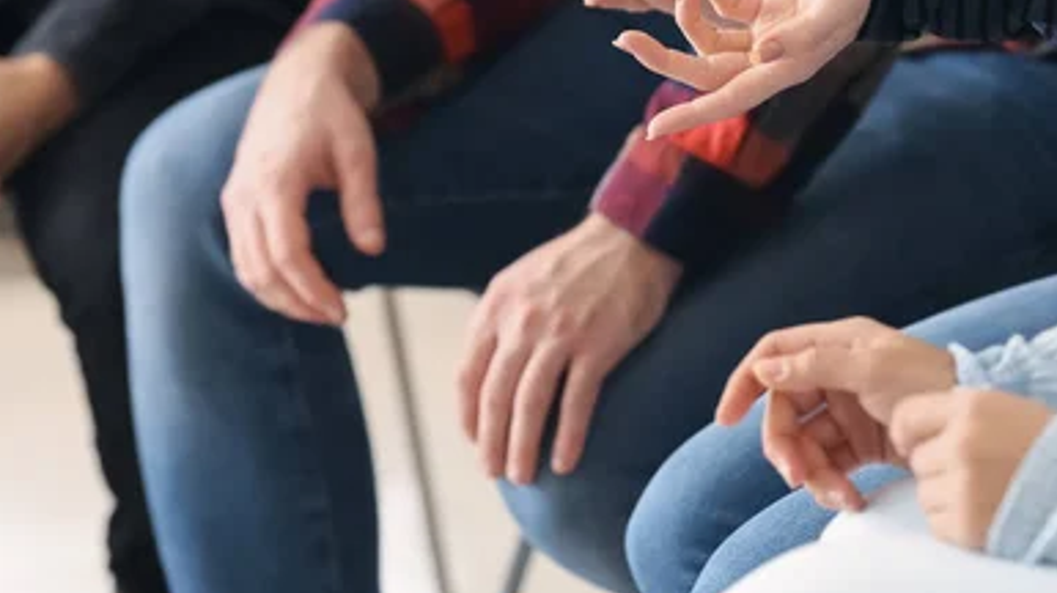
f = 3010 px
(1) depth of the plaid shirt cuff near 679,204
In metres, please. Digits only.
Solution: 1.84
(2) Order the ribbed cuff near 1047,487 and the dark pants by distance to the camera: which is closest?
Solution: ribbed cuff
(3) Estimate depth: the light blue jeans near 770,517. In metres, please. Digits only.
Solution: 1.61
